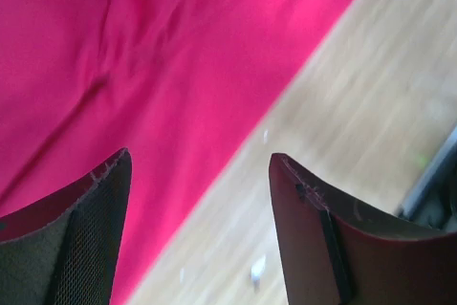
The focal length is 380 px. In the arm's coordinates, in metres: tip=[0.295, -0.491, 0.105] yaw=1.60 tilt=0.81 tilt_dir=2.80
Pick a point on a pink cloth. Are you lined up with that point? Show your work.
Pink cloth: pixel (88, 20)
Going straight down, the gripper lands at: (153, 126)
Error right in the image ~ -0.035 m
Error up in the image ~ 0.061 m
Image right, in the arm's axes = (cos(yaw), sin(yaw)) = (cos(1.60), sin(1.60)) = (-0.029, 1.000)
Image up, in the arm's axes = (-sin(yaw), cos(yaw)) = (-1.000, -0.029)
Move = error right * image right + error up * image up = -0.035 * (-0.029, 1.000) + 0.061 * (-1.000, -0.029) = (-0.060, -0.037) m
Goal = tip + move = (0.295, -0.491) + (-0.060, -0.037) = (0.235, -0.528) m
Distance to move = sqrt((-0.060)**2 + (-0.037)**2) = 0.070 m
Lined up (within 0.02 m)? 0.070 >= 0.02, so no
